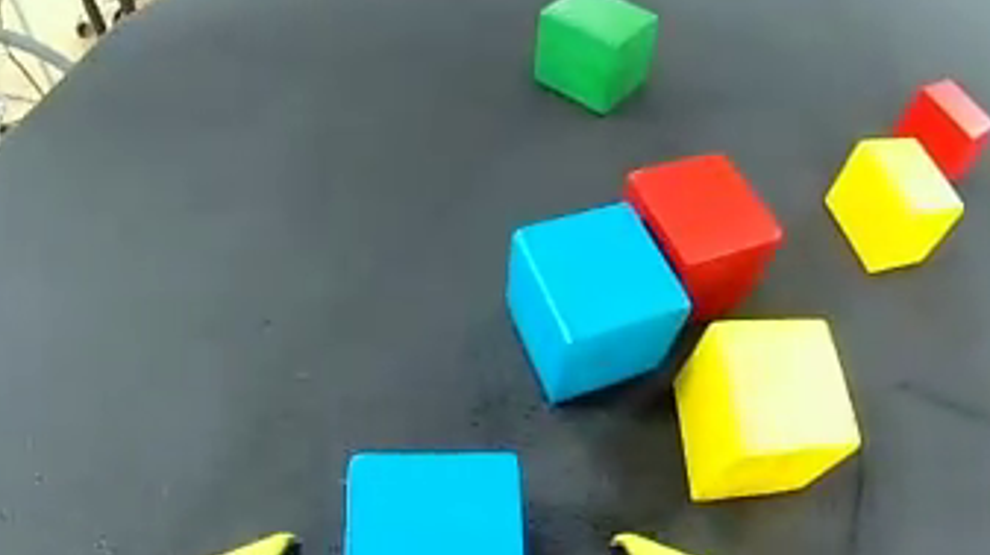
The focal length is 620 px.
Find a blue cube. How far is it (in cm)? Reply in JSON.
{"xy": [433, 541], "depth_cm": 9.7}
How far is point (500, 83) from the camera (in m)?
0.207
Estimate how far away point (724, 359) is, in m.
0.117
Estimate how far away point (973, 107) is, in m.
0.178
